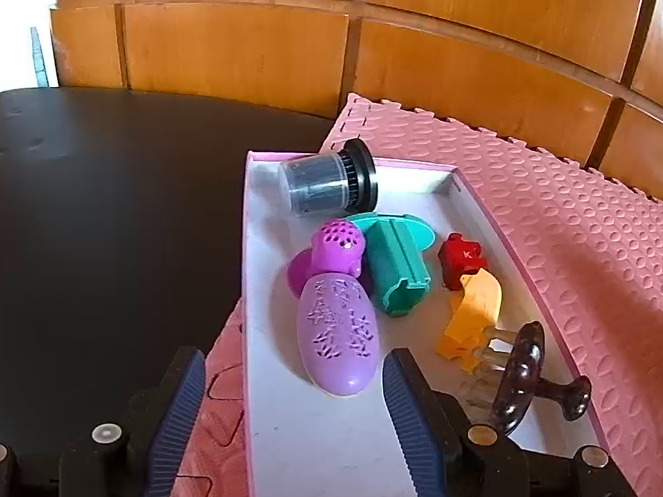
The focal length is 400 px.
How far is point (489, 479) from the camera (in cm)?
6.0
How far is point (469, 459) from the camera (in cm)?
7.0
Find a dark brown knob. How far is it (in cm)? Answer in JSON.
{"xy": [525, 382], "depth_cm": 15.5}
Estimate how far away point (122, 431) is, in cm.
7.4
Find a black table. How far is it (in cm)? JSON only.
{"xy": [34, 218], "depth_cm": 34.0}
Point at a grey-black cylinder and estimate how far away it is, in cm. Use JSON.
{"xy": [329, 182], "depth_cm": 27.9}
